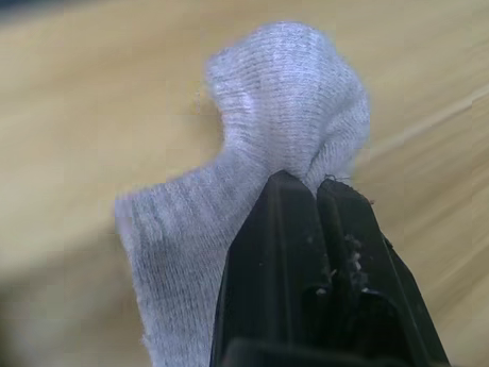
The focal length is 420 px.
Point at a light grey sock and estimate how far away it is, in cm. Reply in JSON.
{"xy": [290, 99], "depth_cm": 10.0}
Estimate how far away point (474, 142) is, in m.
0.17
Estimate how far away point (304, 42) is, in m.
0.10
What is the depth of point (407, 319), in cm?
6.1
